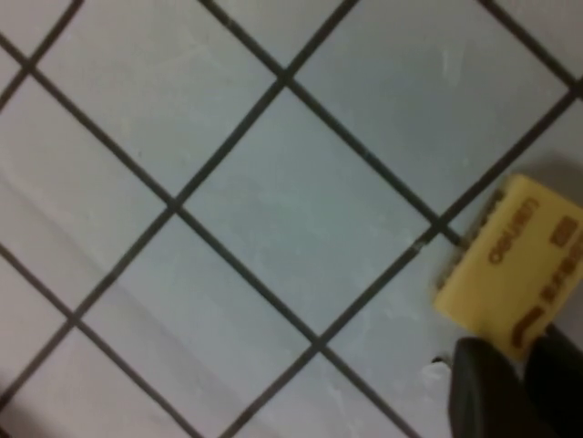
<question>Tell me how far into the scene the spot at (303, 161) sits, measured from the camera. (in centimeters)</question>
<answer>14.8 centimeters</answer>
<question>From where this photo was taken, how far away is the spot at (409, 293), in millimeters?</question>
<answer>150 millimeters</answer>
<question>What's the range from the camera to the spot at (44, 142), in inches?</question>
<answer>6.2 inches</answer>
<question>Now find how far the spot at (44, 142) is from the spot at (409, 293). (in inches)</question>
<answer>4.4 inches</answer>
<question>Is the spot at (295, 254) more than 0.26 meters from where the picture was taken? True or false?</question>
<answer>False</answer>
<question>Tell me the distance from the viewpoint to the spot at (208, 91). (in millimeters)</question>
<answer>149 millimeters</answer>
